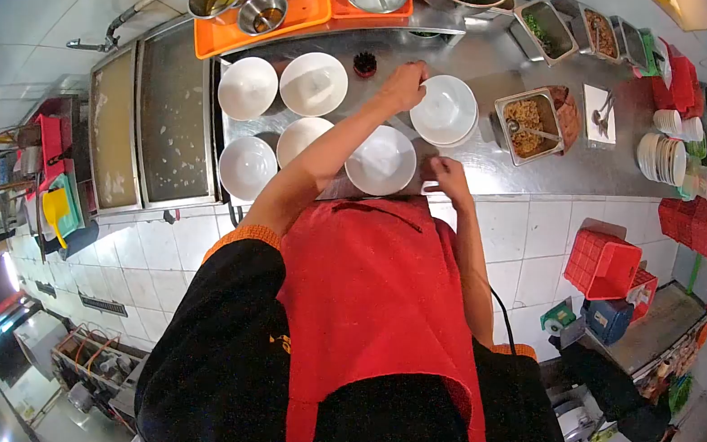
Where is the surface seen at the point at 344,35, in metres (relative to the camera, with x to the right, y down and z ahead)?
(-0.022, -0.463, 0.584)

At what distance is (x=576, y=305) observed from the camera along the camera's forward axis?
5.604 feet

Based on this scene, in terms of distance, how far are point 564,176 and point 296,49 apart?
825 millimetres

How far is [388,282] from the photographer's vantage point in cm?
29.9

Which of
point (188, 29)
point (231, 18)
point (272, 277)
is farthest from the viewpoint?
point (188, 29)

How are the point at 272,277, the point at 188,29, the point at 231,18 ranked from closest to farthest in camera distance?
1. the point at 272,277
2. the point at 231,18
3. the point at 188,29

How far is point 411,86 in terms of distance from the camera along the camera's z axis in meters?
0.46

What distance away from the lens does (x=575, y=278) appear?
1.59 meters

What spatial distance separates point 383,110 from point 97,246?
2.73 metres

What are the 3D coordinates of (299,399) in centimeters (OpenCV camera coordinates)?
(-3.8, 12.6, 16.5)

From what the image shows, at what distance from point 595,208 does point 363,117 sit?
2.09 meters

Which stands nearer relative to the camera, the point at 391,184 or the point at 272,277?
the point at 272,277

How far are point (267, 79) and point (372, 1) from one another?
0.33 meters

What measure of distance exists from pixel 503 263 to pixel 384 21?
65.30 inches

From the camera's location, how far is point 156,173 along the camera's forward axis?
0.70m

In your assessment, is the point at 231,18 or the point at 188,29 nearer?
the point at 231,18

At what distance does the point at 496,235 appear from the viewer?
1.60m

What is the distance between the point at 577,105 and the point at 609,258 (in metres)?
1.68

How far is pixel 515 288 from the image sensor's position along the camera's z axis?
1.71m

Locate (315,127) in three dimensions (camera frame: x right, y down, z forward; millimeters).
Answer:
(-88, -217, 618)

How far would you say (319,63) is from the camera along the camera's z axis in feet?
1.87

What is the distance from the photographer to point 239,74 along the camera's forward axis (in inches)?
23.28
